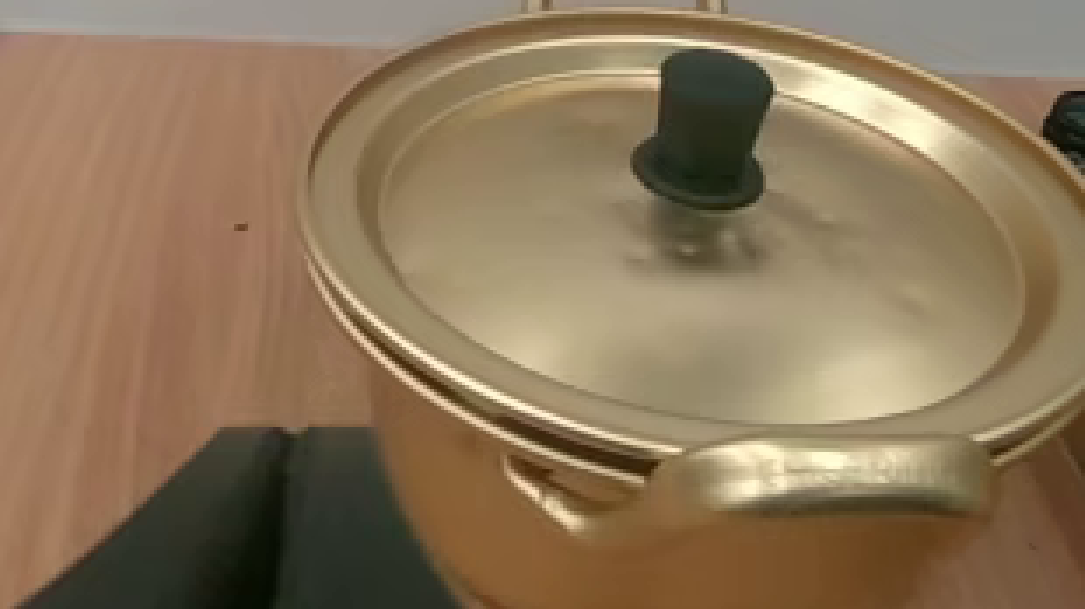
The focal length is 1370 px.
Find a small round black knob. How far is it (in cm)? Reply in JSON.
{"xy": [694, 162], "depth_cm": 27.8}
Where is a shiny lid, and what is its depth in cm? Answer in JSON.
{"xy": [547, 225], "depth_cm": 27.6}
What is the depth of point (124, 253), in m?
0.383
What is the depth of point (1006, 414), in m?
0.229
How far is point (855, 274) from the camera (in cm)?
26.6
